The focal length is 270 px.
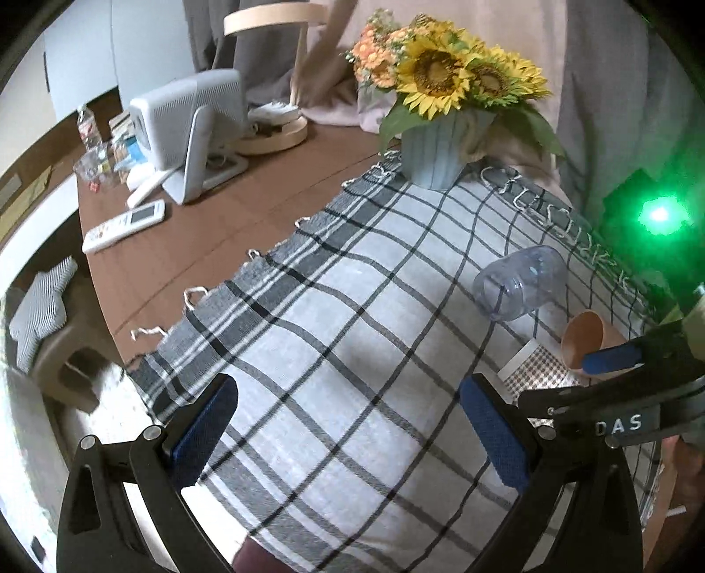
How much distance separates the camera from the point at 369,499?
0.563ft

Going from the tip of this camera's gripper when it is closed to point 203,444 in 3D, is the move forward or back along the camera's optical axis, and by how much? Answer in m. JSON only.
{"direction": "back", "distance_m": 0.057}

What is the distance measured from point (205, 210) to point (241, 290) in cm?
17.7

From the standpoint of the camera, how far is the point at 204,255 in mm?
298

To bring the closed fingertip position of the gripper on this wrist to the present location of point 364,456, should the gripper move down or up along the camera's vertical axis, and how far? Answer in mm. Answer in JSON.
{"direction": "down", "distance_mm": 91}

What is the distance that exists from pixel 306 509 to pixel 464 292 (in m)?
0.27

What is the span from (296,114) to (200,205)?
301 millimetres

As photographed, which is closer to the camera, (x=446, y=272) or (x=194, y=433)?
(x=194, y=433)

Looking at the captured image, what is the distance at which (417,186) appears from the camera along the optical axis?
0.41 metres

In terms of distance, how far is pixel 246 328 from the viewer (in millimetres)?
245

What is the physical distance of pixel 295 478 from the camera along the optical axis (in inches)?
6.96

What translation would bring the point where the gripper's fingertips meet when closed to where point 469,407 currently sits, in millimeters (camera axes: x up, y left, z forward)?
(-11, -51, -30)

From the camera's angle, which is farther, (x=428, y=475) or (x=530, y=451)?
(x=428, y=475)

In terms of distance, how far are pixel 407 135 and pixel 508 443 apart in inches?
16.26

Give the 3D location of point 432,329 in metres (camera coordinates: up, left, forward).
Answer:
(-0.029, -0.082, 0.260)

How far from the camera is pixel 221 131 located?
0.30 m

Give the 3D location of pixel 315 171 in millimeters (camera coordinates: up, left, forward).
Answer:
(215, 57, 415)

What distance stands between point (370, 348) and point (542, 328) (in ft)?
0.73

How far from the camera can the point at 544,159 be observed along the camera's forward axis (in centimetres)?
36.1

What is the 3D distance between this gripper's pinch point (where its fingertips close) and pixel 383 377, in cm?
11.0

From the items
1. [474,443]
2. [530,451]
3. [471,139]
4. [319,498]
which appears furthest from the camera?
[471,139]

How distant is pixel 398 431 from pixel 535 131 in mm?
434

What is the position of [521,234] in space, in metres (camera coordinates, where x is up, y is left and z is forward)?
(0.107, -0.284, 0.373)

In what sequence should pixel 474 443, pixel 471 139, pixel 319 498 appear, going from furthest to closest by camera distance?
pixel 471 139, pixel 474 443, pixel 319 498

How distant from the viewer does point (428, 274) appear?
298mm

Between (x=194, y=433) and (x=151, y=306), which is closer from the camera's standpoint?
(x=194, y=433)

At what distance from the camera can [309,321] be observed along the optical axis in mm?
255
